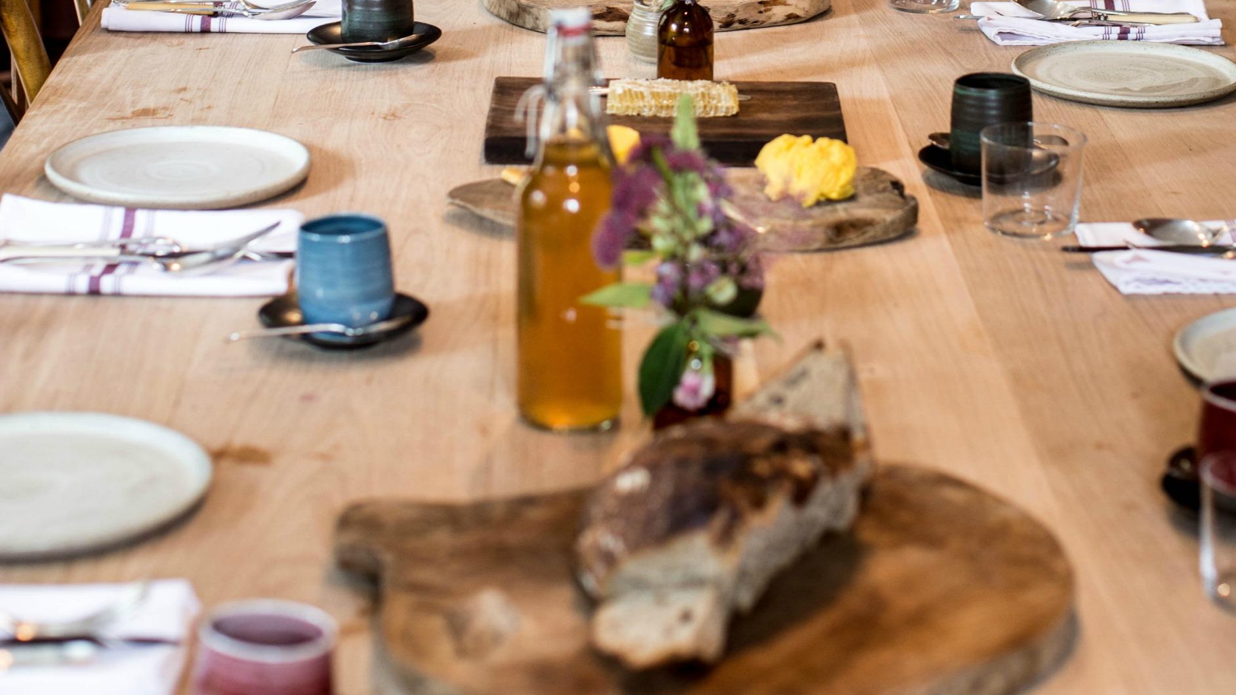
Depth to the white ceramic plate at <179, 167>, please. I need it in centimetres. The white ceramic plate at <179, 167> sits about 197.9 centimetres away.
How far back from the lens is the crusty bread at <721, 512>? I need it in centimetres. Roughly 127.8 centimetres.
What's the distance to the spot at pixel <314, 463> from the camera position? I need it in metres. 1.523 metres.
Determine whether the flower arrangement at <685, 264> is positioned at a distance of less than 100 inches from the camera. yes
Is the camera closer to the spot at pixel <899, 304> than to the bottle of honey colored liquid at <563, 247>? no
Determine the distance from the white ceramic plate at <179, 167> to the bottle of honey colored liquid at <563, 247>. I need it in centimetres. It comes to 57.2 centimetres.
